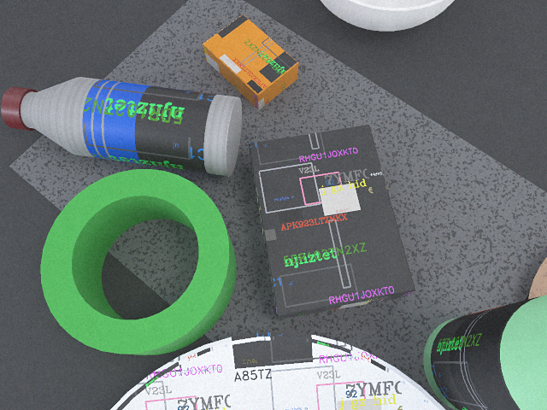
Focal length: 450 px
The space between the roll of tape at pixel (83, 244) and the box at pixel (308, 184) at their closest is 2.2 cm.
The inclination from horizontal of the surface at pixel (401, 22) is 78 degrees.
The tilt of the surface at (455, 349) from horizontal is 90 degrees.
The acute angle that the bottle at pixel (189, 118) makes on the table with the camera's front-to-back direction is 80 degrees.
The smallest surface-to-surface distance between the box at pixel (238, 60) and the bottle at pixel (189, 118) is 1.6 cm.
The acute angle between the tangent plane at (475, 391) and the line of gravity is 0 degrees.
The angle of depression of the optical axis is 71 degrees.
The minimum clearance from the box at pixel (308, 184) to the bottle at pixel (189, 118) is 1.1 cm.
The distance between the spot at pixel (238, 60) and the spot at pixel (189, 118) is 8.2 cm.
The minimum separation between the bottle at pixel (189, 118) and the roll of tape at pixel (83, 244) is 1.3 cm.
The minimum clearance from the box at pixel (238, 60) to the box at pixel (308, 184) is 4.3 cm.
